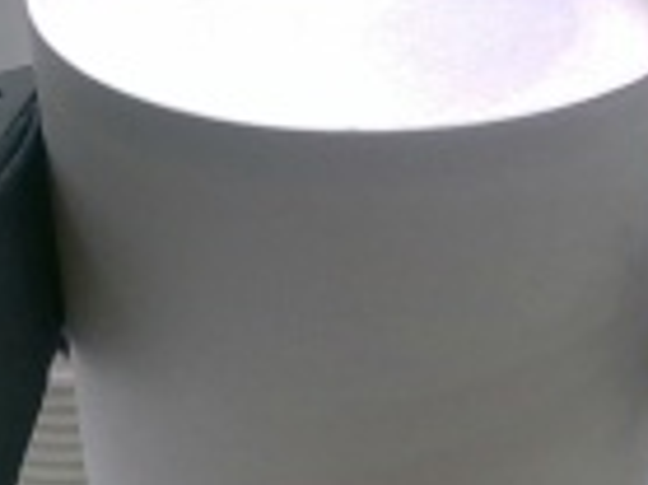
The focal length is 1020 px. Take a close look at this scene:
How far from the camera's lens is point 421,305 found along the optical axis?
7.6 centimetres

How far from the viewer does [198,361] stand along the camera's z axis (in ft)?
0.271

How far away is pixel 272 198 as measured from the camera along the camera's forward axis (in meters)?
0.073

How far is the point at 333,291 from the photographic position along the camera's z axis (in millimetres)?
76

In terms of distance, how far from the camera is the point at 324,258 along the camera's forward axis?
0.074m

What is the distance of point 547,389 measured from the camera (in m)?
0.084

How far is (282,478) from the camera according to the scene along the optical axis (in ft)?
0.279
